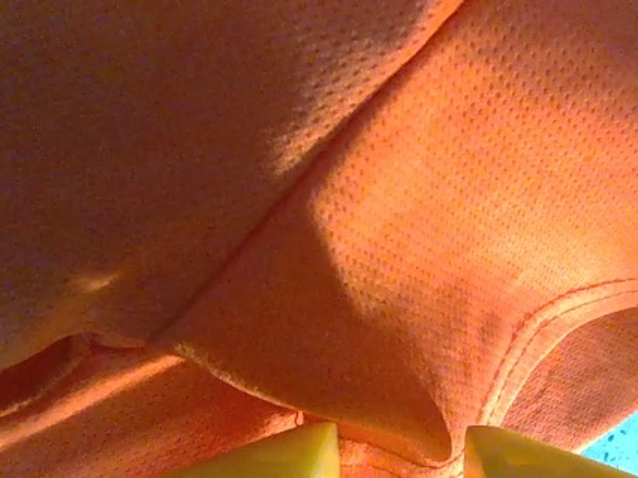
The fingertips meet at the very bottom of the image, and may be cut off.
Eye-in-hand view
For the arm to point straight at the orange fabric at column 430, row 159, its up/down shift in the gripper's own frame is 0.04m up.
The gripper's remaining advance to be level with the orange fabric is 0.02m.
